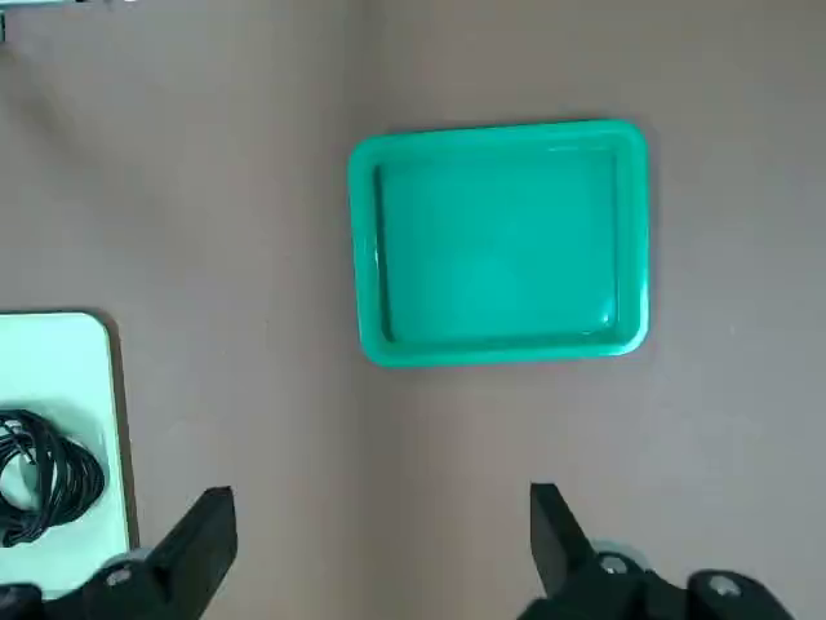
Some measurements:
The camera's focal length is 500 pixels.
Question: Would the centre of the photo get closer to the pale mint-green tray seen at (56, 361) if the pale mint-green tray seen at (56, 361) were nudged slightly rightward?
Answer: yes

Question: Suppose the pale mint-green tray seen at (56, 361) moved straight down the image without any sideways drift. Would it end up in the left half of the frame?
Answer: yes

